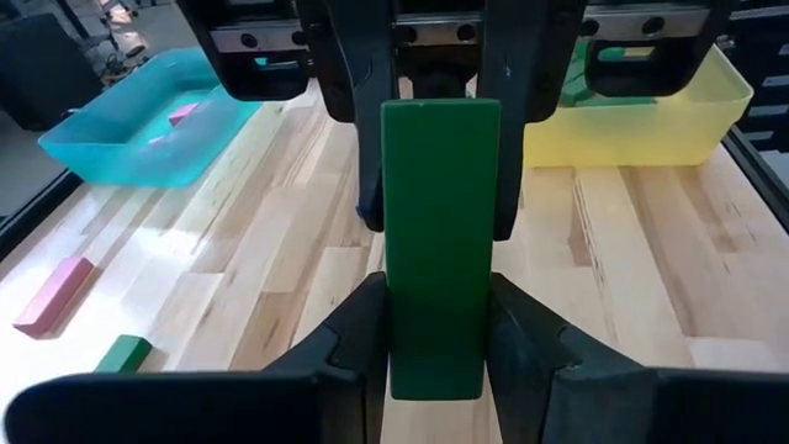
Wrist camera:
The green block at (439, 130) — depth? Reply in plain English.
The green block at (439, 130) appears at a camera distance of 83 millimeters.
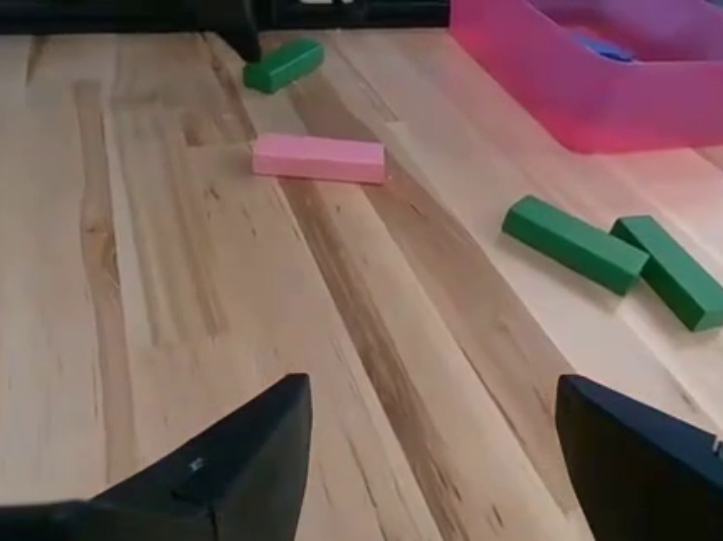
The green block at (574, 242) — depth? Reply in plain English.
The green block at (574, 242) appears at a camera distance of 283 millimeters.
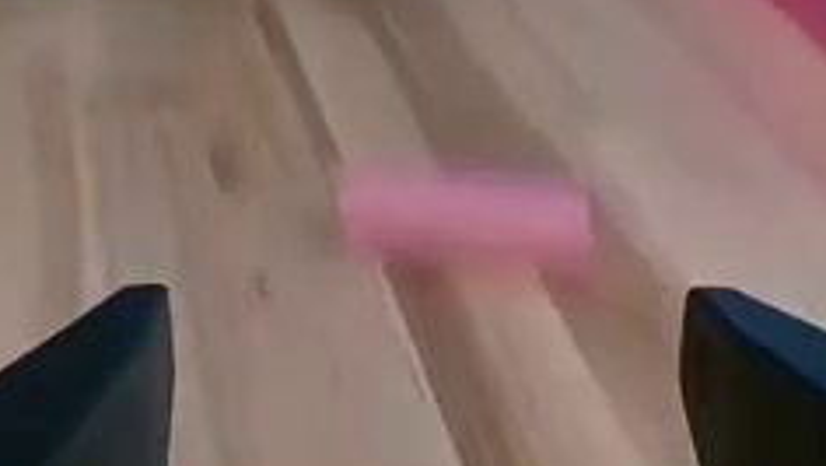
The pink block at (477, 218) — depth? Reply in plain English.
The pink block at (477, 218) appears at a camera distance of 338 millimeters.
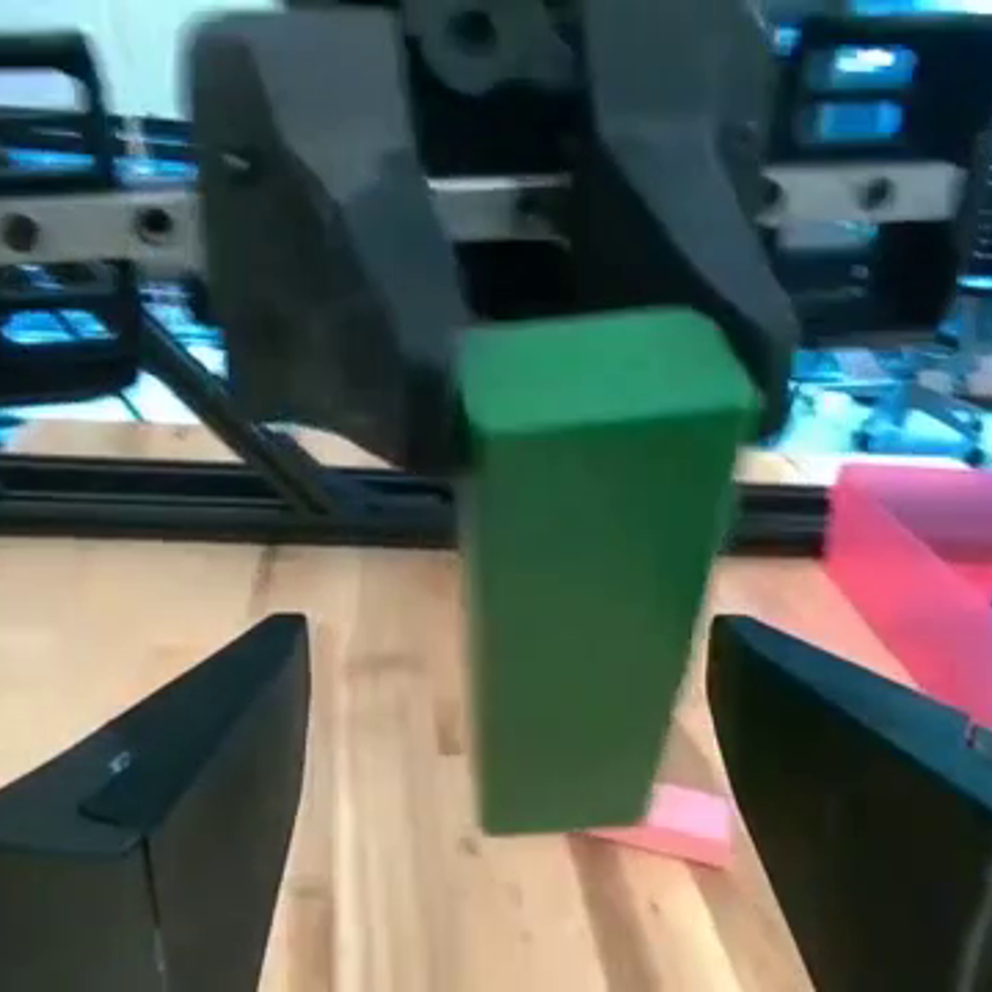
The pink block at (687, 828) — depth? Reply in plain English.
The pink block at (687, 828) appears at a camera distance of 335 millimeters.
